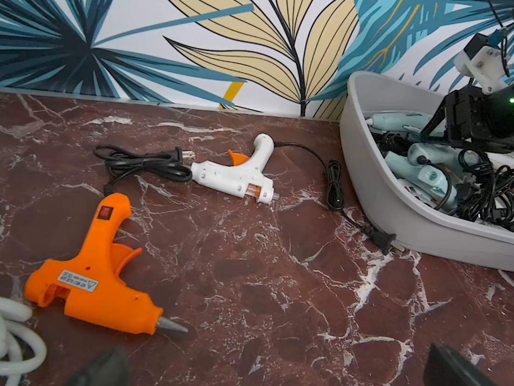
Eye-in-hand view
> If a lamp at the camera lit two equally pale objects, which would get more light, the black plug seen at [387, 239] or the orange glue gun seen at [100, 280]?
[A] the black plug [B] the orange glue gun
B
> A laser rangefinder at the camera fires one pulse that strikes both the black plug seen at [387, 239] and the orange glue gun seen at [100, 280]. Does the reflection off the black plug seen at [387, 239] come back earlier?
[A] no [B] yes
A
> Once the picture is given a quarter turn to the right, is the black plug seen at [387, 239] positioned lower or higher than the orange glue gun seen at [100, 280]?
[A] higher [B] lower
B
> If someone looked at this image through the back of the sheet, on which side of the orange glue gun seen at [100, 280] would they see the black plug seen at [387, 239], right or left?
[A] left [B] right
A
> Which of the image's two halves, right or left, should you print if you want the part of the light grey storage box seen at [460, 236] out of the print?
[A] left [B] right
A
